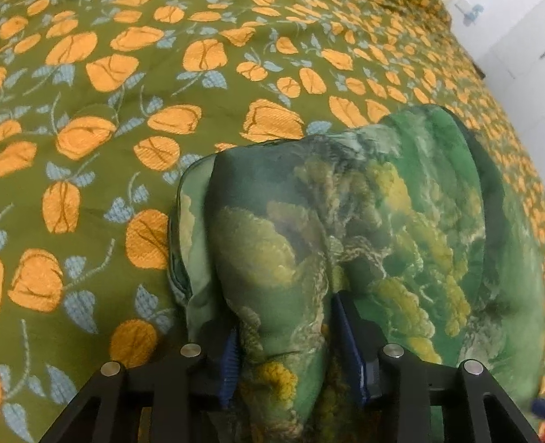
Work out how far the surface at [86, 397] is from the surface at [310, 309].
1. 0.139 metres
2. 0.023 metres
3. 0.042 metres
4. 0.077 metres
4. 0.077 metres
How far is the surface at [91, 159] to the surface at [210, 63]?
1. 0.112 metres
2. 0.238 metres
1. 0.112 metres
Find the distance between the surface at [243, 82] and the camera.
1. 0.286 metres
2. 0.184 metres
2. 0.184 metres
